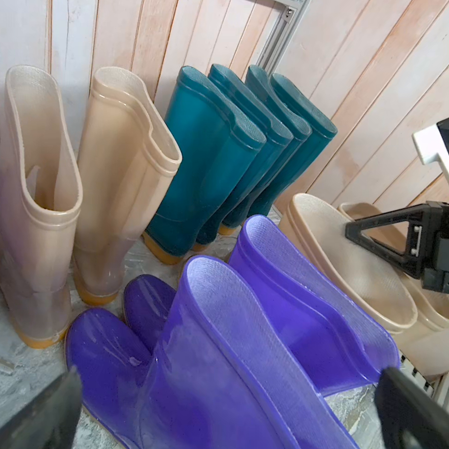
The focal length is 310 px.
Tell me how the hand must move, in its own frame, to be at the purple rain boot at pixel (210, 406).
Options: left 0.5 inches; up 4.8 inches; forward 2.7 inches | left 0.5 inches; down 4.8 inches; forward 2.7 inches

left 0.5 inches; down 4.8 inches; forward 2.7 inches

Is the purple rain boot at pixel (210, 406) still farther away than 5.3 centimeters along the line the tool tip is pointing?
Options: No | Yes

Yes

